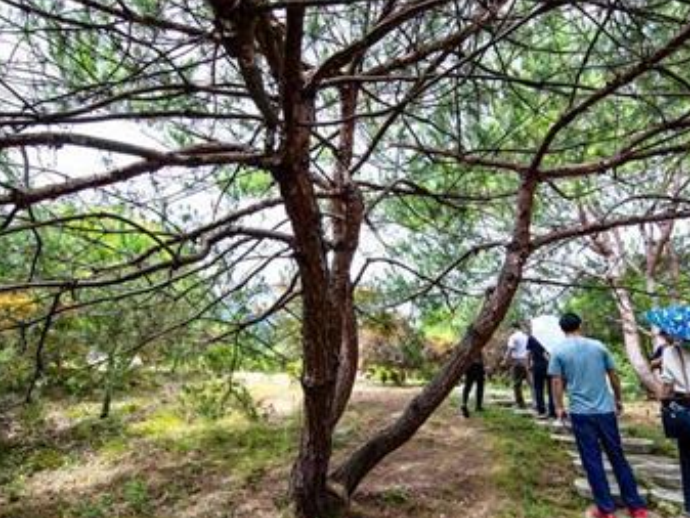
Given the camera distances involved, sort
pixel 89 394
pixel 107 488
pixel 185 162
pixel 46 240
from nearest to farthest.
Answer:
pixel 185 162 → pixel 46 240 → pixel 107 488 → pixel 89 394

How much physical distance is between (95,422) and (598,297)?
22.7 ft

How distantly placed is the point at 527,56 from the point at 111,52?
2.09 meters

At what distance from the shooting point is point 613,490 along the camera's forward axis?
11.0 ft

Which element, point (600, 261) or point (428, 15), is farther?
point (600, 261)

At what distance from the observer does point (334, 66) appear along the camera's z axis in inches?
74.8

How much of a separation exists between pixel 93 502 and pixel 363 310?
2.99 metres

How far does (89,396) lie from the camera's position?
24.0ft

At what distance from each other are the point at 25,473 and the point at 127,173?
453 centimetres

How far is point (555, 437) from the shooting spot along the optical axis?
15.7 ft

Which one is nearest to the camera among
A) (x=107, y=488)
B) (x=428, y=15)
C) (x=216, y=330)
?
(x=428, y=15)

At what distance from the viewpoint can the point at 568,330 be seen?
10.6ft

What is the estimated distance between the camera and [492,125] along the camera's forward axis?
109 inches

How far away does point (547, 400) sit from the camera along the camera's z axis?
614 centimetres

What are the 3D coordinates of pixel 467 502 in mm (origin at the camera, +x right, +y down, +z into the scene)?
(935, 1822, 3331)

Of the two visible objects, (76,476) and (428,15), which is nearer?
(428,15)

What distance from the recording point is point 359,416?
602cm

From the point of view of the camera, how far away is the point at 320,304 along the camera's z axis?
7.53 feet

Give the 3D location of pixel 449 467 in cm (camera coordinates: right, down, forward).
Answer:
(96, 188, 403)

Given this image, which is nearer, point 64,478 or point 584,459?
point 584,459

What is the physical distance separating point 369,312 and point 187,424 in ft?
13.1

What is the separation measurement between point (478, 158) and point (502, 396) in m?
6.07

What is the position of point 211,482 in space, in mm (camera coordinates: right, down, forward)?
(-1159, 1996, 4155)
